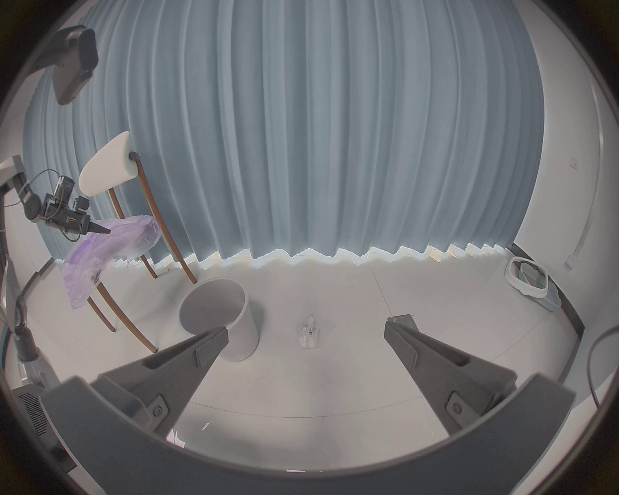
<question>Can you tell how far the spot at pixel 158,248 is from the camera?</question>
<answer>about 83.0 cm</answer>
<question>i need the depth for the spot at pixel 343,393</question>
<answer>about 39.5 cm</answer>
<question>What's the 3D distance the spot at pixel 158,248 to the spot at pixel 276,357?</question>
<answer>about 97.5 cm</answer>
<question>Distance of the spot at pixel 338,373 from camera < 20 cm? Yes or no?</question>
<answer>no</answer>
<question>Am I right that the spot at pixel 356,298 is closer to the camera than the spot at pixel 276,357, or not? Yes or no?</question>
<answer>no</answer>
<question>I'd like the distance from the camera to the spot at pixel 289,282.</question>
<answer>about 78.7 cm</answer>
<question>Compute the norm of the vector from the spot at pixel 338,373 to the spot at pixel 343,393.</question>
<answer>about 6.5 cm</answer>
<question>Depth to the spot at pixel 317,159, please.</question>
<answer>about 66.7 cm</answer>
